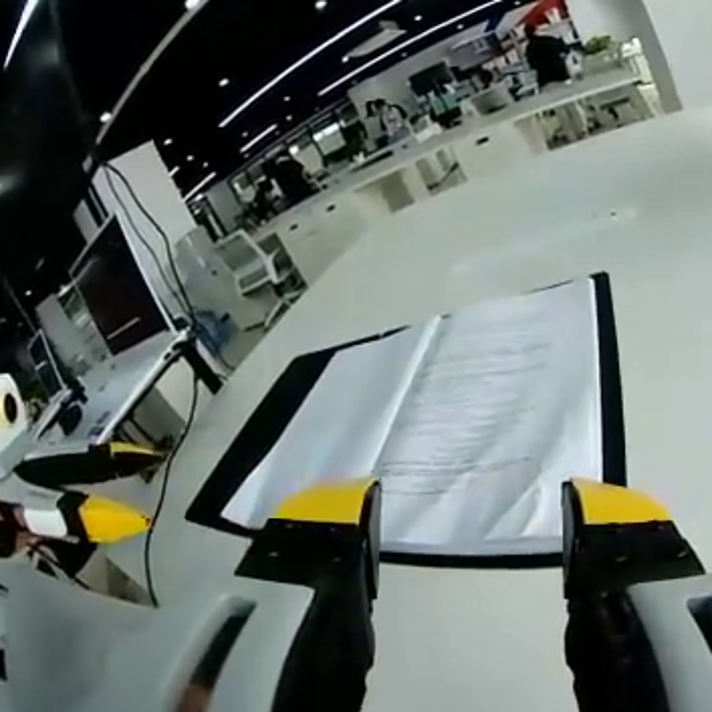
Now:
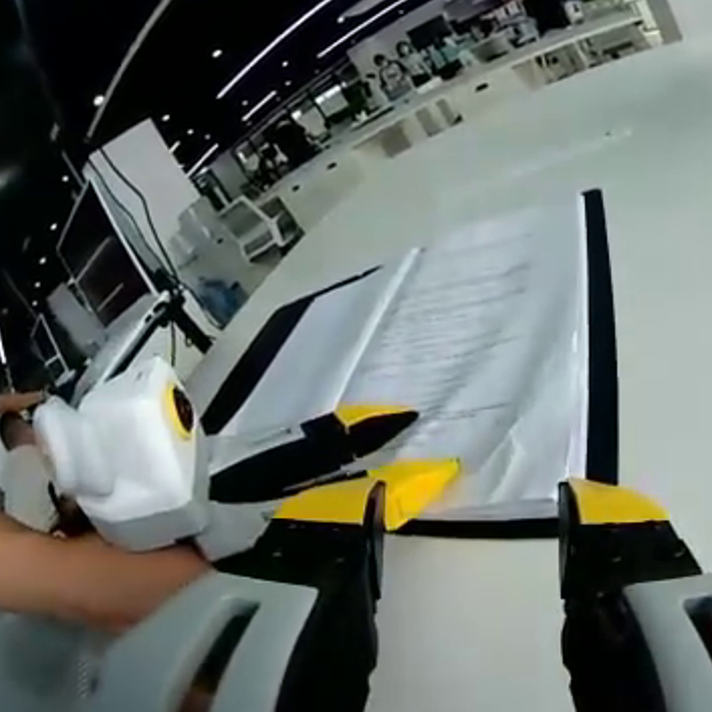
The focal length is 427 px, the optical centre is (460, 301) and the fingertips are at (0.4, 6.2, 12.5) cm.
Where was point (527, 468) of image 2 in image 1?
[551, 511]
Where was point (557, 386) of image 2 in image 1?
[576, 449]
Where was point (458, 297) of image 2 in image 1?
[483, 366]
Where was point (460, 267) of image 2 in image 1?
[483, 339]
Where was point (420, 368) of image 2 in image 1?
[453, 426]
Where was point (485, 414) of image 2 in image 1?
[512, 467]
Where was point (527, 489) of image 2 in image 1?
[553, 528]
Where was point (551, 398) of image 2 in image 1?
[571, 458]
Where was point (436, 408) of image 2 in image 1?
[470, 462]
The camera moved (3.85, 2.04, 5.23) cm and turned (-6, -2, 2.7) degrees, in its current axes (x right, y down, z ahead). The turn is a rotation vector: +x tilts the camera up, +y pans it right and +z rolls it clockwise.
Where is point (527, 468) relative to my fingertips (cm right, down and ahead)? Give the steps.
In image 1: (551, 511)
Lens distortion: too large to triangulate
Depth ≈ 18.1 cm
Right of the camera ≈ 3.0 cm
Down from the camera ≈ 7.6 cm
Offset = (right, down, depth) - fingertips = (3.0, 7.6, 18.1) - (0.4, 6.2, 12.5) = (2.6, 1.4, 5.6) cm
Is that point where the fingertips would close? no
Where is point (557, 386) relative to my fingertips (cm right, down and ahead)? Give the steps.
In image 1: (576, 449)
Lens distortion: too large to triangulate
Depth ≈ 21.2 cm
Right of the camera ≈ 5.0 cm
Down from the camera ≈ 4.3 cm
Offset = (right, down, depth) - fingertips = (5.0, 4.3, 21.2) - (0.4, 6.2, 12.5) = (4.6, -1.9, 8.7) cm
Is that point where the fingertips would close? no
